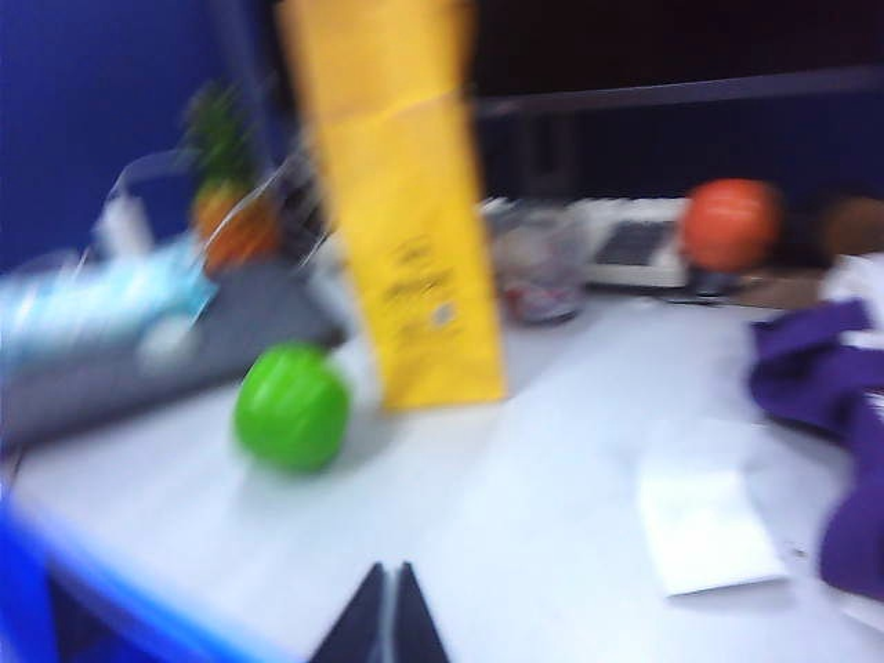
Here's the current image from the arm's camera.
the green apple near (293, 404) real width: 69 mm
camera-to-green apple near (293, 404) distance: 391 mm
